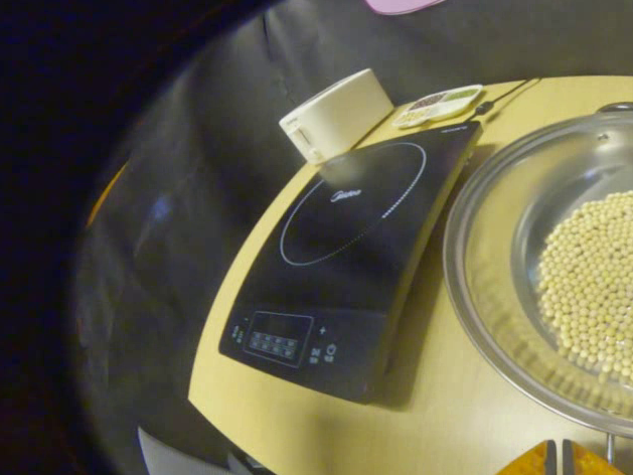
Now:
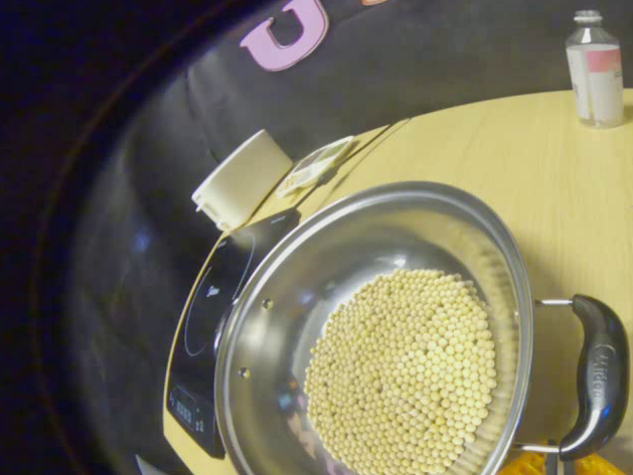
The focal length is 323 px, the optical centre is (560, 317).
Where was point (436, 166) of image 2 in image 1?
hidden
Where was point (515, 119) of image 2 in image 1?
out of view
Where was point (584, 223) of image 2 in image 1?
out of view
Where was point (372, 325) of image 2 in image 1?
out of view
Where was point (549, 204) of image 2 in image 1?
out of view
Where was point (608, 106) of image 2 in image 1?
out of view
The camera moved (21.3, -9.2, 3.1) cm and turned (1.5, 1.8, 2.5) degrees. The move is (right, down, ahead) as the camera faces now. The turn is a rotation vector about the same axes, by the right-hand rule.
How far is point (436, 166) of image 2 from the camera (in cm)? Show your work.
In image 1: hidden, so can't triangulate
Estimated depth ≈ 34.7 cm
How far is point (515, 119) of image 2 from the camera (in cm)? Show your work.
In image 1: out of view, so can't triangulate
Estimated depth ≈ 38.3 cm
